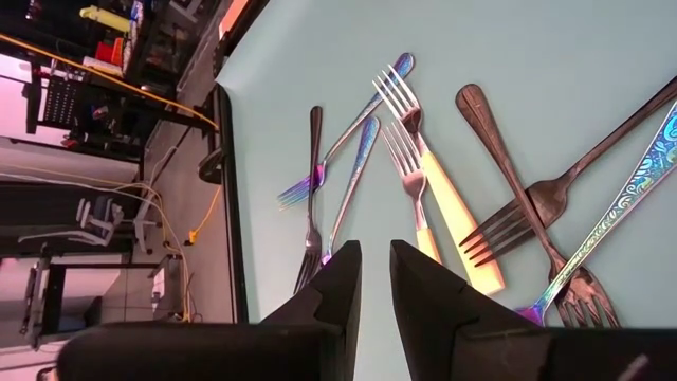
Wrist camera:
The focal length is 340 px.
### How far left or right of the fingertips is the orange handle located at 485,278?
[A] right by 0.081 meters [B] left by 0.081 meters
[A] right by 0.081 meters

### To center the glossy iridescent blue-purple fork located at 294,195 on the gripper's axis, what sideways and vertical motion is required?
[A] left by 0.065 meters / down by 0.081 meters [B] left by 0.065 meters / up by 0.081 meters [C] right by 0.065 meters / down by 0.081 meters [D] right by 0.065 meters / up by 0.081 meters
[A] left by 0.065 meters / down by 0.081 meters

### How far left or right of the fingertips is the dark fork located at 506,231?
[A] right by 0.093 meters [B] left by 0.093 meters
[A] right by 0.093 meters

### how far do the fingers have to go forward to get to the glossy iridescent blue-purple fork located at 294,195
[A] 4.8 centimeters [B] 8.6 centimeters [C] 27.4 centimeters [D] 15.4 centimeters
[C] 27.4 centimeters

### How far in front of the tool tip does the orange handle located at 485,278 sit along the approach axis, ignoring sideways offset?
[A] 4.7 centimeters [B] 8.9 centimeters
[B] 8.9 centimeters

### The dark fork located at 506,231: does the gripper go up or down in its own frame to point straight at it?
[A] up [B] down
[B] down

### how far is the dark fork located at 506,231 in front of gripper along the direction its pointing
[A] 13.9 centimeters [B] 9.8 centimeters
[B] 9.8 centimeters

